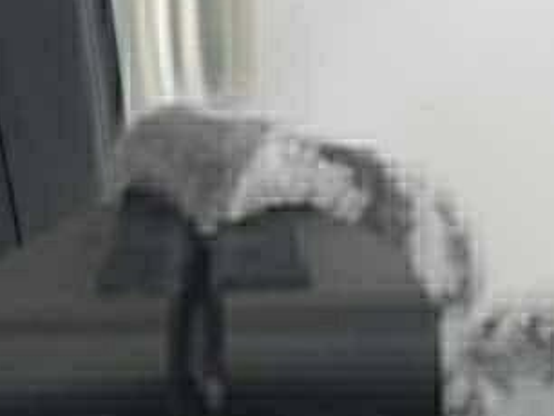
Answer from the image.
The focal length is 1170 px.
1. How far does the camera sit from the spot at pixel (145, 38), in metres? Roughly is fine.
0.46 metres.
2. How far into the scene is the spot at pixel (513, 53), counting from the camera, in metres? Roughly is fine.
I'd estimate 0.36 metres.
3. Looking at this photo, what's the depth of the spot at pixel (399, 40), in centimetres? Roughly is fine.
Maybe 38 centimetres.
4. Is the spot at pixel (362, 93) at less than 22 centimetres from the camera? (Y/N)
N
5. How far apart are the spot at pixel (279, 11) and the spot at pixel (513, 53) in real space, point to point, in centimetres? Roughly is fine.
Around 9 centimetres.
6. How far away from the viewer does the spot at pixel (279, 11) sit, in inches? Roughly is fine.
Somewhere near 16 inches.
